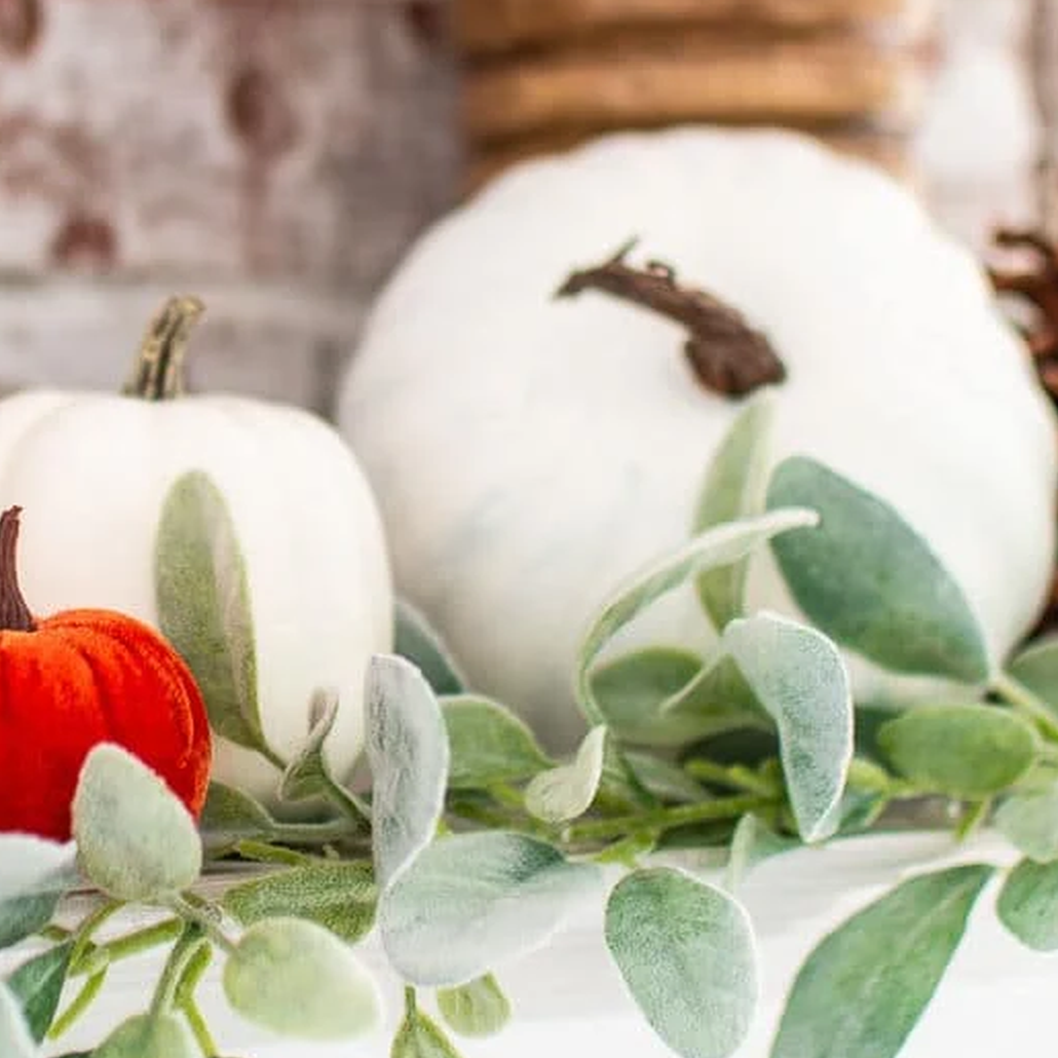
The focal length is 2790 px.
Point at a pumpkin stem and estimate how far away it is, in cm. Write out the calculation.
Pixel: (699, 315)
Edge pixels: (598, 263), (783, 381)
Size in pixels = √((783 - 598)² + (381 - 263)²) = 219 px
Real size ≈ 5.3 cm
Depth = focal length · real size / size in pixels = 2790 · 5.3 / 219 = 67.5 cm
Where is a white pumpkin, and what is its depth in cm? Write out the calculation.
Pixel: (631, 418)
Edge pixels: (348, 436), (1026, 356)
Size in pixels = √((1026 - 348)² + (436 - 356)²) = 683 px
Real size ≈ 17.3 cm
Depth = focal length · real size / size in pixels = 2790 · 17.3 / 683 = 70.7 cm
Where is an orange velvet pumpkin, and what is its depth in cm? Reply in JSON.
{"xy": [7, 720], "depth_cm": 52.8}
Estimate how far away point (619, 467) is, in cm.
69.0
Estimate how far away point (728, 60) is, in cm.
80.8
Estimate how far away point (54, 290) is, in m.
0.856
